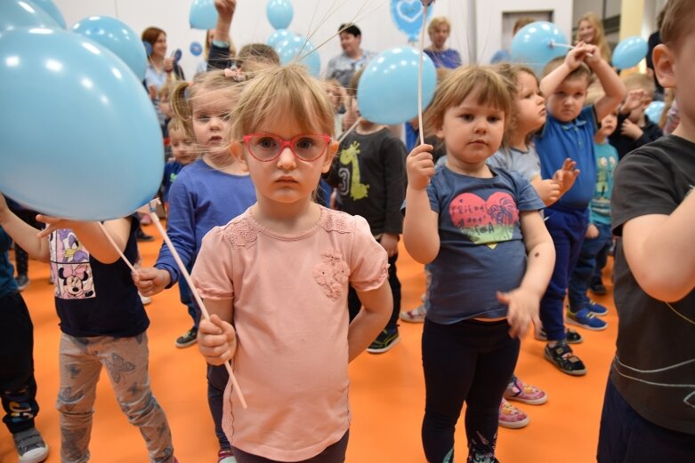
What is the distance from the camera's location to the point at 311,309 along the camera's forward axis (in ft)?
2.67

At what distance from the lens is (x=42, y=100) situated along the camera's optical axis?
59cm

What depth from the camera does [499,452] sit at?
1.49 metres

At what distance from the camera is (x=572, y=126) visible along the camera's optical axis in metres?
1.83

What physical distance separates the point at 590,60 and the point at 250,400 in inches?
63.4

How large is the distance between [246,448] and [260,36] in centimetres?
403

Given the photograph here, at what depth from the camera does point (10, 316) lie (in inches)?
54.9

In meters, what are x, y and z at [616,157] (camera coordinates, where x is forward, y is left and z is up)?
(2.23, -1.25, 0.34)

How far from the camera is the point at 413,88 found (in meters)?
1.59

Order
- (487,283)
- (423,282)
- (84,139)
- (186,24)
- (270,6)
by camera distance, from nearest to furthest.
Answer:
1. (84,139)
2. (487,283)
3. (423,282)
4. (270,6)
5. (186,24)

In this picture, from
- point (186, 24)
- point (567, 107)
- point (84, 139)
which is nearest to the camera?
point (84, 139)

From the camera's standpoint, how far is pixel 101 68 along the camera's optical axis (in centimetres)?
65

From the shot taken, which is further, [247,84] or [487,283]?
[487,283]

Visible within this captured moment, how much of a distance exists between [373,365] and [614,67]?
109 inches

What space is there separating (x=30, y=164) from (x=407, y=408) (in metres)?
1.48

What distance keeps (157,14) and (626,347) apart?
17.6 feet

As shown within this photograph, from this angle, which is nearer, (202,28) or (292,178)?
(292,178)

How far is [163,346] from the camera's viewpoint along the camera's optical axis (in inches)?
88.0

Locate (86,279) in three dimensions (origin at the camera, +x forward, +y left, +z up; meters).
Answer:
(1.20, 0.65, -0.12)

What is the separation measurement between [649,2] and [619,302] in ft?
17.9

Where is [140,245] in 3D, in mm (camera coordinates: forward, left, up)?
(3840, 1663, -114)

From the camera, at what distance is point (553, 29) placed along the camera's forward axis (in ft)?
6.86

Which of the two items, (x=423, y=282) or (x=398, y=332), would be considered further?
(x=423, y=282)
